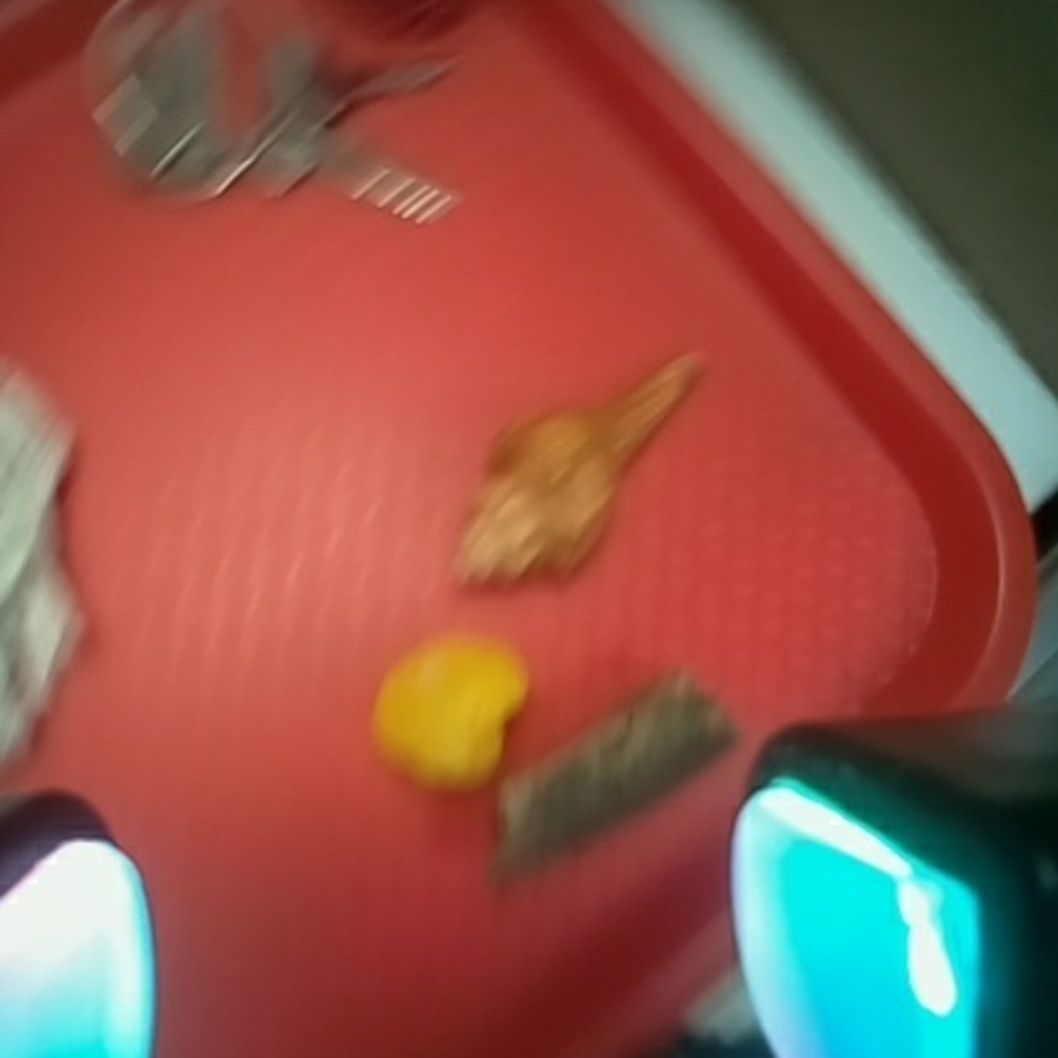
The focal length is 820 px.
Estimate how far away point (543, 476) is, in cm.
18.0
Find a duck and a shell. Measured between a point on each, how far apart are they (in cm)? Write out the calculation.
Duck: at (449, 709), depth: about 17.3 cm
Shell: at (566, 476), depth: about 18.0 cm
Difference across the image: about 5.6 cm
Depth difference = 18.0 - 17.3 = 0.7 cm
Total distance = sqrt(difference across the image^2 + depth difference^2) = sqrt(5.6^2 + 0.7^2) = 5.6 cm
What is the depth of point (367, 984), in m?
0.184
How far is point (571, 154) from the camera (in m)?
0.221
